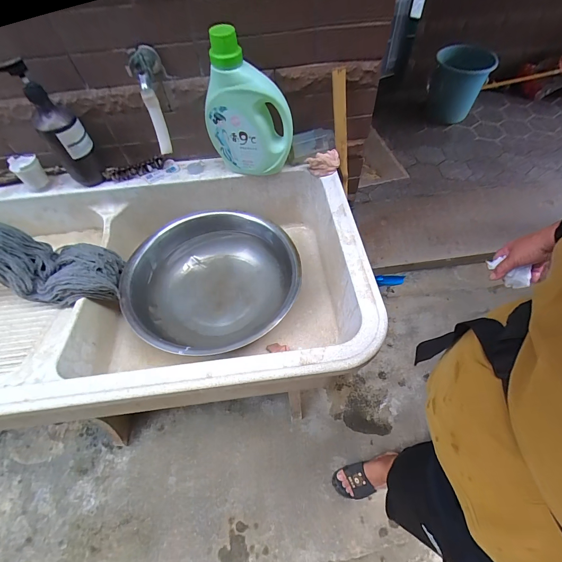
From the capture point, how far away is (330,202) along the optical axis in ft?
2.287

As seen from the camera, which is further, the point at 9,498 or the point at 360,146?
the point at 9,498

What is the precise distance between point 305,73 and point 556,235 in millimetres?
583

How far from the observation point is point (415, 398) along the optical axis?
1.145 metres

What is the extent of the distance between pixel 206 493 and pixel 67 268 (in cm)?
85.2

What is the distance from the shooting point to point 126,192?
780 mm

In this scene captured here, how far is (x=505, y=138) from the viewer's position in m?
1.855

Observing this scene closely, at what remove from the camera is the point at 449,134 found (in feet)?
6.182

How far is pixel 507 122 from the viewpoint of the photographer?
1.907m

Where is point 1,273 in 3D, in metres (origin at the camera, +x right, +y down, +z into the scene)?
(-0.534, -0.013, 0.597)

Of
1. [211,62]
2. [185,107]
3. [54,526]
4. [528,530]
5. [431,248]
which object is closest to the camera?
[528,530]

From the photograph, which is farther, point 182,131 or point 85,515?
point 85,515

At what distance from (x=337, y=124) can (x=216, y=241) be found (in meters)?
0.440

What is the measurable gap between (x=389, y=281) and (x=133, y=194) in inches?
35.19

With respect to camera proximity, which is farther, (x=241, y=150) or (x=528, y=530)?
(x=241, y=150)

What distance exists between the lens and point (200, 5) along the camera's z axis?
545 millimetres

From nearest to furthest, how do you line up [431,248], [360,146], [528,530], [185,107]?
[528,530]
[185,107]
[360,146]
[431,248]

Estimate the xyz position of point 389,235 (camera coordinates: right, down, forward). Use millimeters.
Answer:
(531, -219, 1487)

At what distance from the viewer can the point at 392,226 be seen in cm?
151.5

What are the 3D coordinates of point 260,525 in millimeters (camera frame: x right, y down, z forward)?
(-67, 784, 953)

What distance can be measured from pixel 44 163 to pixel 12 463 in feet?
3.442

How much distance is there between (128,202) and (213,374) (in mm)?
563

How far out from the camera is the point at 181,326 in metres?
0.743
